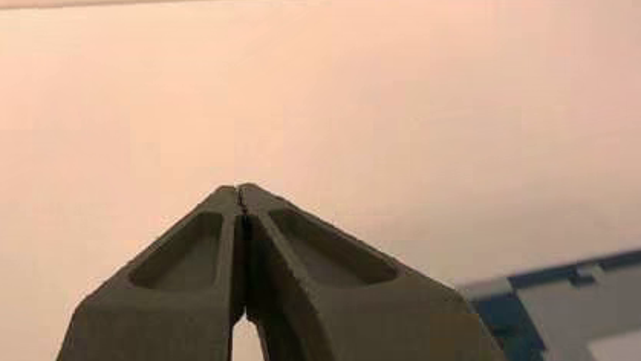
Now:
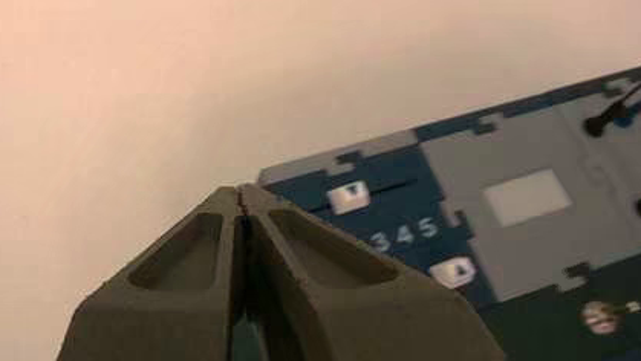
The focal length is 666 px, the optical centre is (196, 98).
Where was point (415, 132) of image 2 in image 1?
[509, 279]
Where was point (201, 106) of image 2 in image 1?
hidden
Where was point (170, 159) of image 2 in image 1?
hidden
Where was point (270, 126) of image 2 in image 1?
hidden
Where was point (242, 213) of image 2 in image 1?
on the gripper
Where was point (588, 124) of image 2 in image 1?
out of view
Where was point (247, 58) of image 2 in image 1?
[339, 201]
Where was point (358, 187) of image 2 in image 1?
hidden
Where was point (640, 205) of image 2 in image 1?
out of view
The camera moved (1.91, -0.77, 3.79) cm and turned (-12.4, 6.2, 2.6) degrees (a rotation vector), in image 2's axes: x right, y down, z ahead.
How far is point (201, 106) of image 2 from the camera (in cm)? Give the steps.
Match in image 1: hidden, so can't triangulate
Depth ~ 49.4 cm
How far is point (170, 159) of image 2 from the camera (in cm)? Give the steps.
Match in image 1: hidden, so can't triangulate
Depth ~ 47.0 cm
